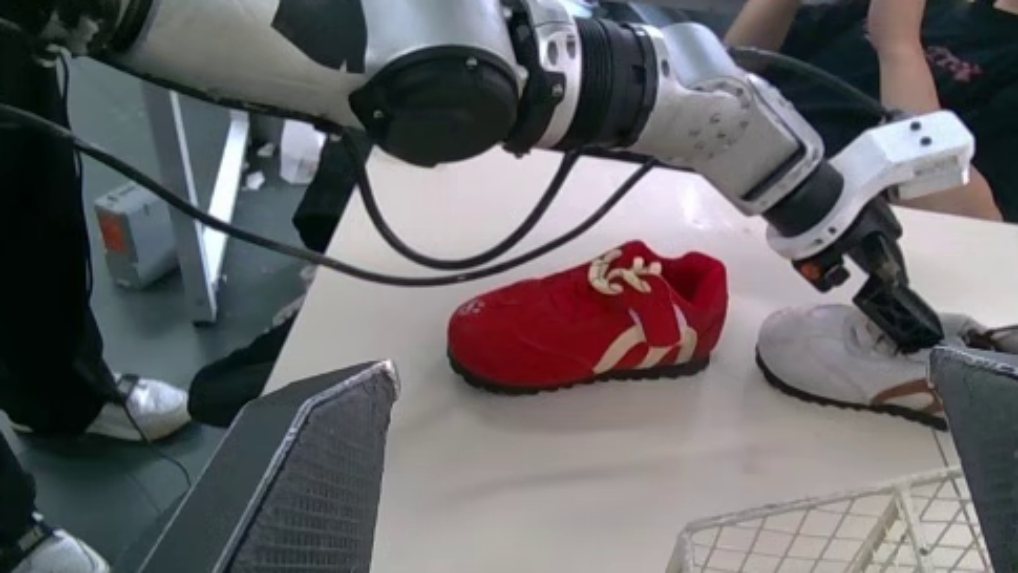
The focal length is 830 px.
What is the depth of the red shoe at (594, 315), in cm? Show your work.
True size ≈ 15.6 cm
Opposite edges: (449, 331), (724, 301)
Apparent size = √((724 - 449)² + (331 - 301)²) = 277 px
Depth = focal length × true size / apparent size = 830 × 15.6 / 277 = 46.7 cm
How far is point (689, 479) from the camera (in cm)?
43.7
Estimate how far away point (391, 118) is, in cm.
32.0
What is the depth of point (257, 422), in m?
0.077
